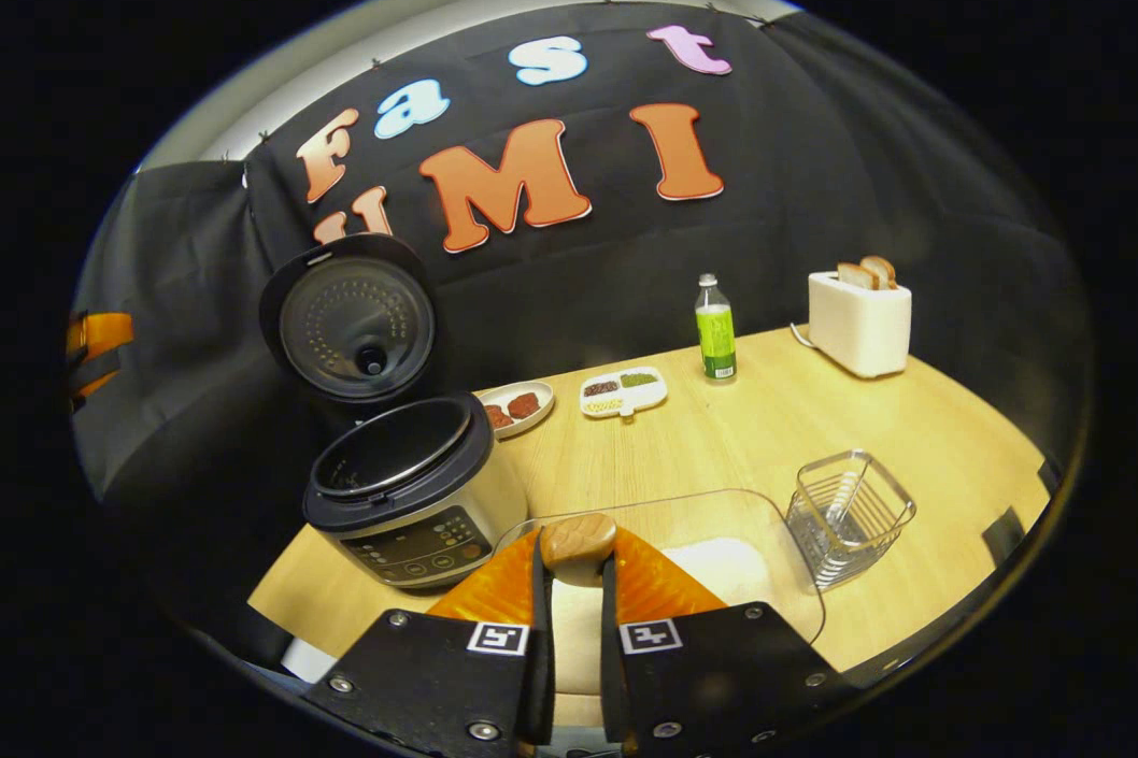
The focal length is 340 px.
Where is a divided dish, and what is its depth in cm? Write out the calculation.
Position in the image: (622, 390)
Opposite edges: (578, 403), (665, 384)
Size in the image = √((665 - 578)² + (403 - 384)²) = 89 px
True size ≈ 16.5 cm
Depth = focal length × true size / size in the image = 340 × 16.5 / 89 = 63.0 cm
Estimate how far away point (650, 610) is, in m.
0.078
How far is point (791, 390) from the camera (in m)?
0.477
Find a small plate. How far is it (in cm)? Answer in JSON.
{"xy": [516, 403], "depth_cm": 69.1}
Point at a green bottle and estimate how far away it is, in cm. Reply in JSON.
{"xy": [715, 328], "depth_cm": 52.7}
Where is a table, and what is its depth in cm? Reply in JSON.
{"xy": [805, 414], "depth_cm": 40.5}
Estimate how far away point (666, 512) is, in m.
0.325
